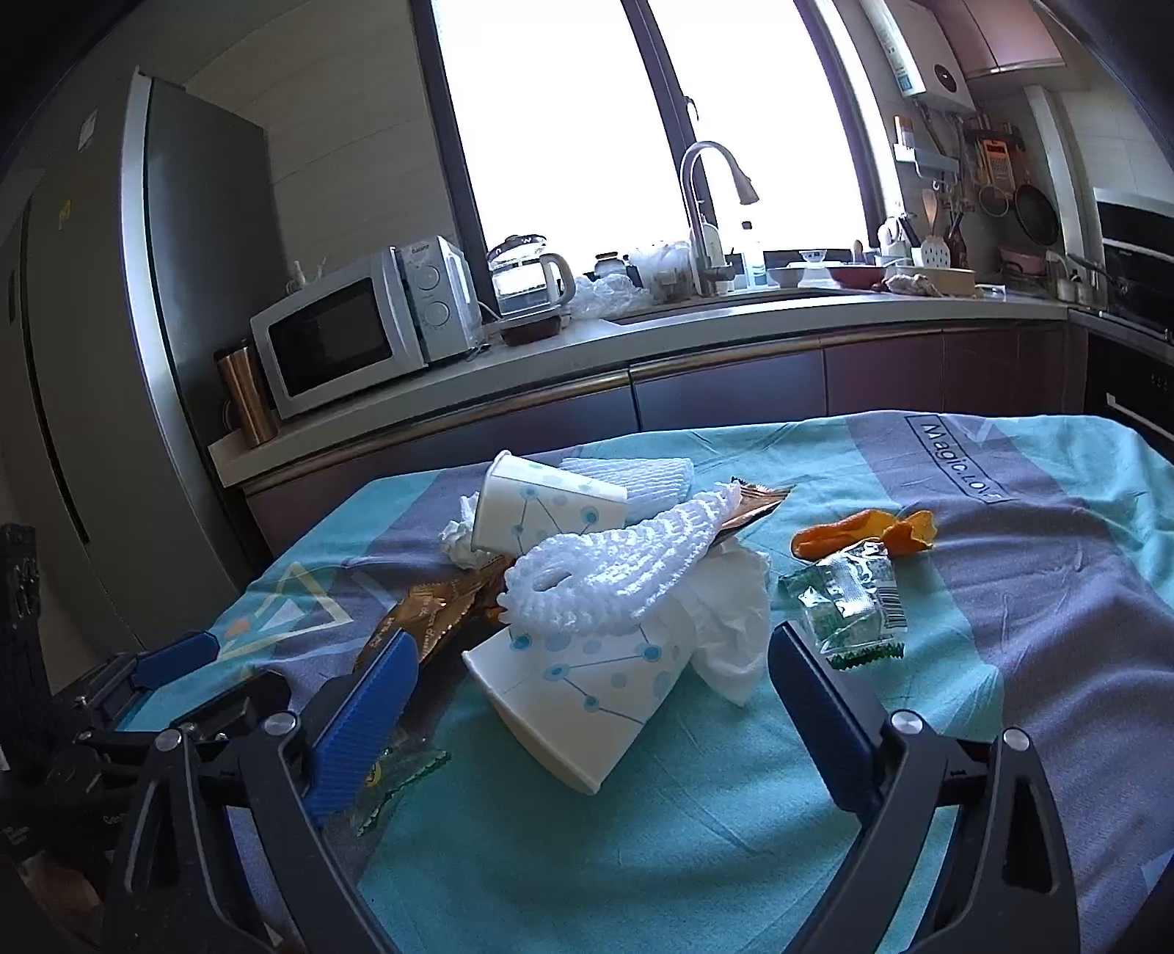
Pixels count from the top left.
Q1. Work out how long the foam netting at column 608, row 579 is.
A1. Approximately 8.8 centimetres.

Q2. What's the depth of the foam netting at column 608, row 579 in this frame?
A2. Approximately 17.0 centimetres.

